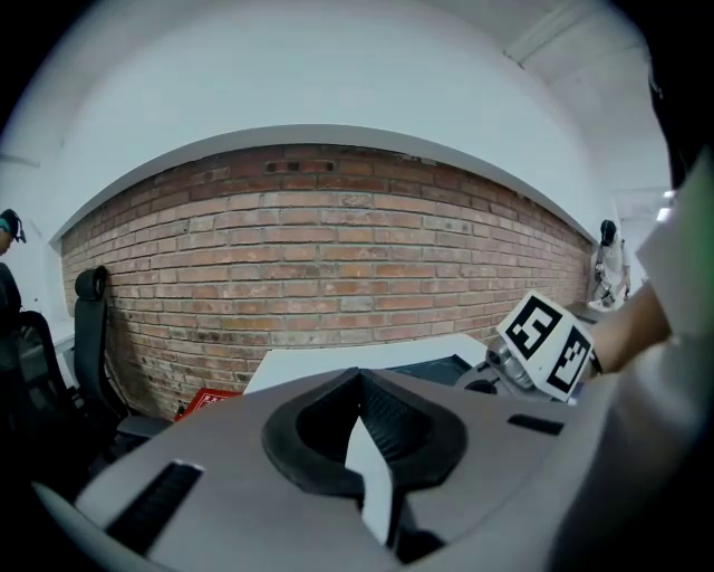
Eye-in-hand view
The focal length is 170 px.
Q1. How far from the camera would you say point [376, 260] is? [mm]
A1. 561

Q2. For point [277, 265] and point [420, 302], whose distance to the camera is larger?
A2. point [420, 302]

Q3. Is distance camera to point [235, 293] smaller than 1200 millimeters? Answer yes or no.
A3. yes

